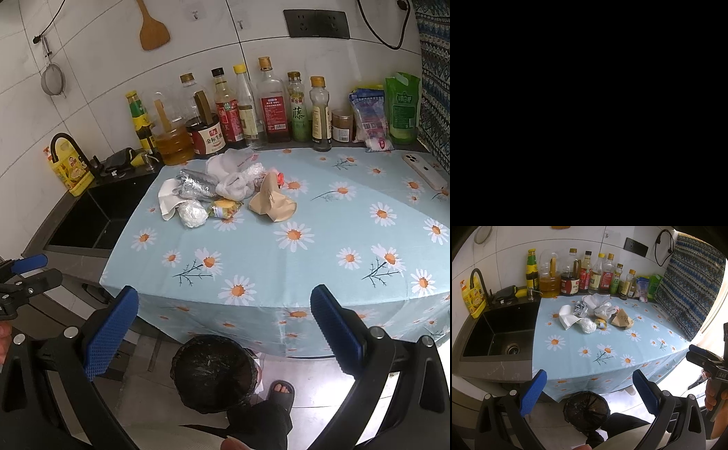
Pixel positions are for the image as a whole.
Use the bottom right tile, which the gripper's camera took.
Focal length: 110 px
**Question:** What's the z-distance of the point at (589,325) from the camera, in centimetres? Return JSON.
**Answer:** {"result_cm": 35.5}

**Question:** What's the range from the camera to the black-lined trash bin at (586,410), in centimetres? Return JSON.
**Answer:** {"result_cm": 60.4}

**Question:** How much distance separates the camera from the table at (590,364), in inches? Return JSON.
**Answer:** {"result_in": 12.0}

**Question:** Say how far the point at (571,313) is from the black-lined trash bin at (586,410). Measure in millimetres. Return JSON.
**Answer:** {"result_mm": 613}

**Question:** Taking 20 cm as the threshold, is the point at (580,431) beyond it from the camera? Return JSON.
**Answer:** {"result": true}

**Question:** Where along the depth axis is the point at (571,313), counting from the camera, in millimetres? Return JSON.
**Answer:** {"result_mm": 375}

